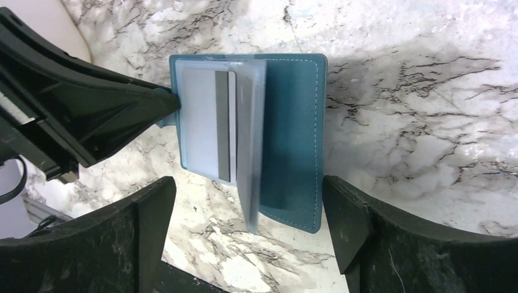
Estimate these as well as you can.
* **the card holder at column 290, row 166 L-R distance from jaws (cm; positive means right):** +2.4
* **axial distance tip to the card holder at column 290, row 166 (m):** 0.010
